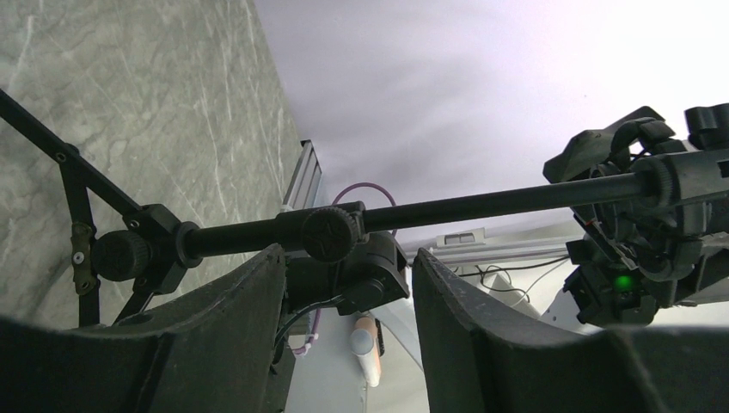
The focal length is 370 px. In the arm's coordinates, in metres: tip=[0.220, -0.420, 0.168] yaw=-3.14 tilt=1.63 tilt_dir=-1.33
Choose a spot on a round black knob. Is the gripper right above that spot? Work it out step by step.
Round black knob: at (119, 251)
Going straight down, the gripper lands at: (33, 305)
Gap right in the image ≈ -0.010 m, after correcting for the viewing angle (in raw pixels, the point is right of the landing spot)
Gap up in the image ≈ 0.015 m
Image right, in the arm's axes = (cos(yaw), sin(yaw)) = (cos(-3.14), sin(-3.14)) = (-1.000, -0.002)
Image up, in the arm's axes = (-sin(yaw), cos(yaw)) = (0.002, -1.000)
Move = gap right × image right + gap up × image up = -0.010 × (-1.000, -0.002) + 0.015 × (0.002, -1.000) = (0.010, -0.015) m
Target = tip + move = (0.220, -0.420) + (0.010, -0.015) = (0.230, -0.435) m
Distance to move = √(0.010² + (-0.015)²) = 0.018 m
Lined up (within 0.02 m)? 0.018 < 0.02, so yes
